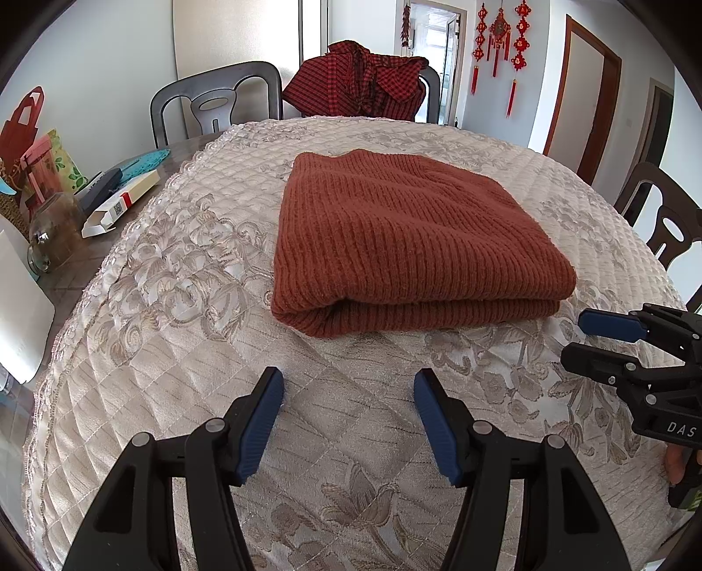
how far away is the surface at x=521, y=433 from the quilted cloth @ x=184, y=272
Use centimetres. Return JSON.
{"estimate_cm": 22.3}
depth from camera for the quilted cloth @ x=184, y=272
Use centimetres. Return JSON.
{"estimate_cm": 16.4}
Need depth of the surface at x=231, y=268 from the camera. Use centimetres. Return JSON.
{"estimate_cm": 16.7}
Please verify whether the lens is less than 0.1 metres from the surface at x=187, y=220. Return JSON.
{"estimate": false}
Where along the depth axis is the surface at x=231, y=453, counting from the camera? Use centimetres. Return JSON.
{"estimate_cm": 6.4}
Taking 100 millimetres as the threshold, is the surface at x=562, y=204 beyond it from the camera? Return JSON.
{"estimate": true}
